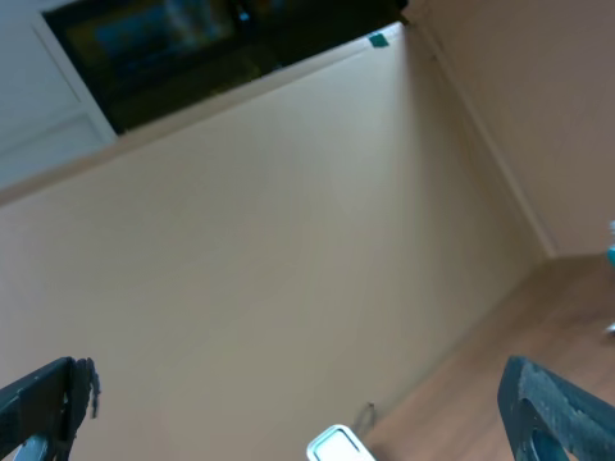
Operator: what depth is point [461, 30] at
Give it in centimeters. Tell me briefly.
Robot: Point [461, 30] sits 106.0 centimetres from the camera.
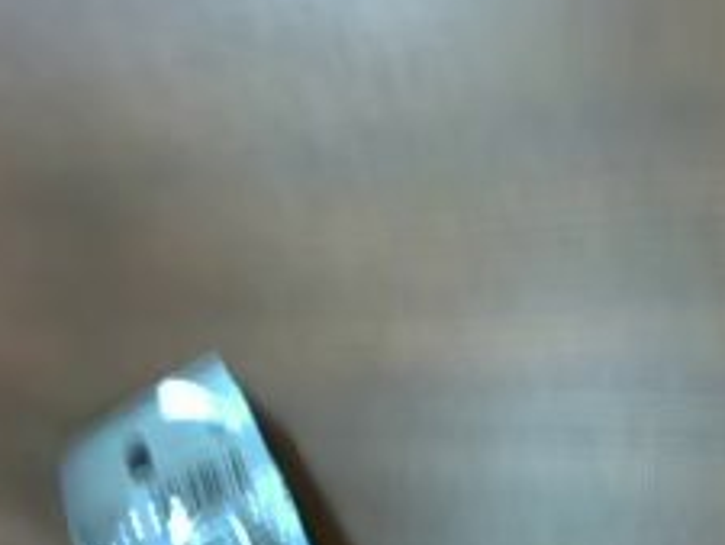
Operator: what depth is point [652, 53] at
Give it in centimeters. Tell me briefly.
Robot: Point [652, 53] sits 17.4 centimetres from the camera.
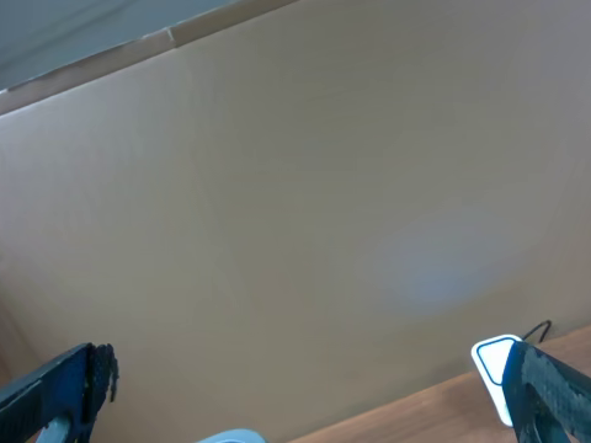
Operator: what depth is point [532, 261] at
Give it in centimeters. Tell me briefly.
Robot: Point [532, 261] sits 74.7 centimetres from the camera.
